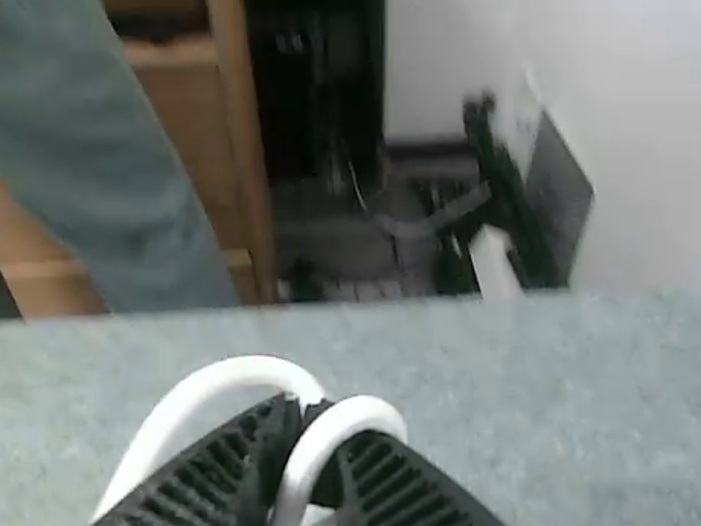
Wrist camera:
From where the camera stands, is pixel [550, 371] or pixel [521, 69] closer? pixel [550, 371]
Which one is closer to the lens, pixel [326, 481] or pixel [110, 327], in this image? pixel [326, 481]
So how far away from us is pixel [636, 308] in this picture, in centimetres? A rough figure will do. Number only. 50
